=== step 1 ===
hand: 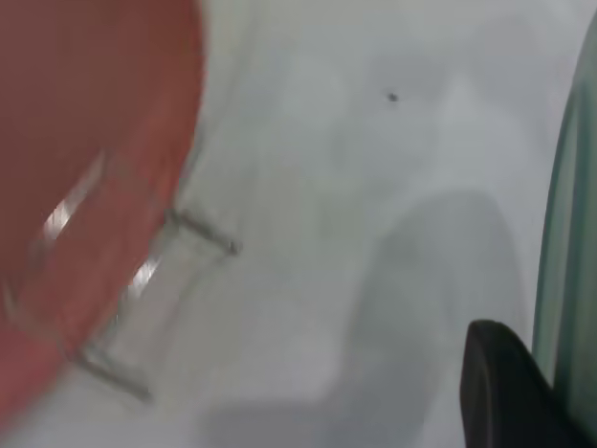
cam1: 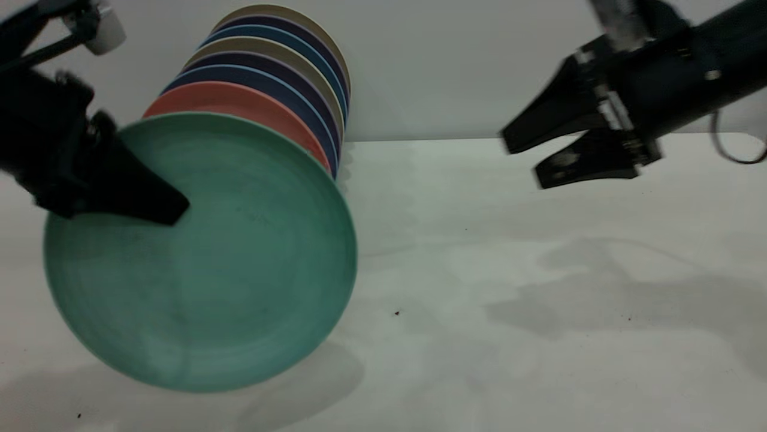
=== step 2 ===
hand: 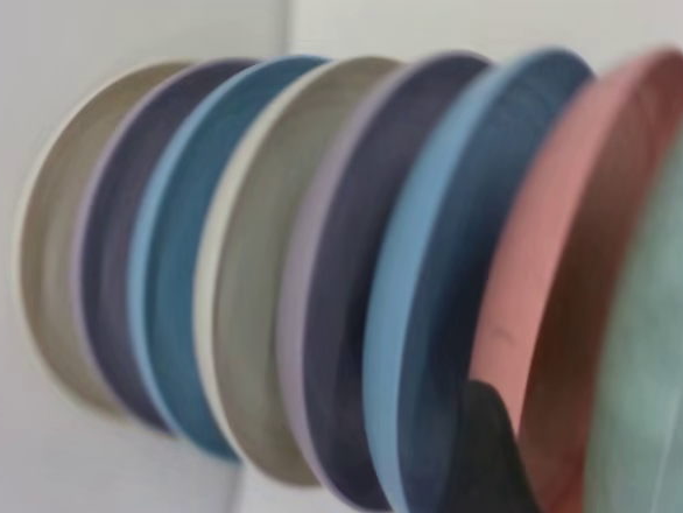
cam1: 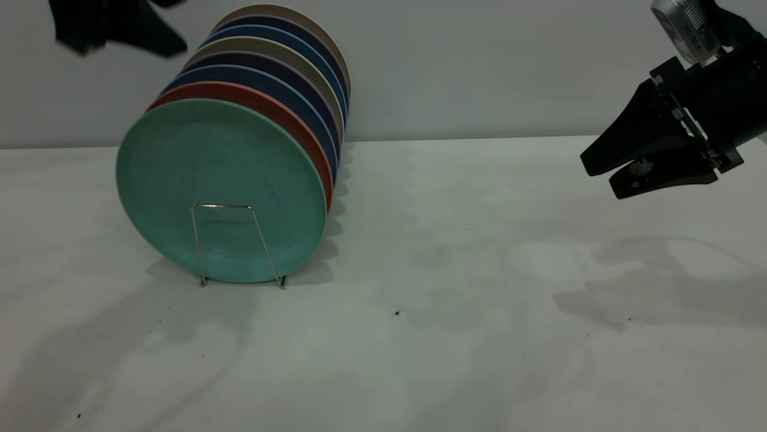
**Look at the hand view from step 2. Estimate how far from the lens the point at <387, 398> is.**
21.8 centimetres.

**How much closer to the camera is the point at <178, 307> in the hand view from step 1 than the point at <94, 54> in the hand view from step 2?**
17.2 centimetres.

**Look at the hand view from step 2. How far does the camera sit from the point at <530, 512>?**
8.4 centimetres.

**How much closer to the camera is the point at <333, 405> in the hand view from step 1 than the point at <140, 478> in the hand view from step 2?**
21.5 centimetres.

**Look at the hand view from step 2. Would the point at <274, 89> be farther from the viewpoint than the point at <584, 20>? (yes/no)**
No.

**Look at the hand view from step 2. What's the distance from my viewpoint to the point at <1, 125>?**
42.6 centimetres.

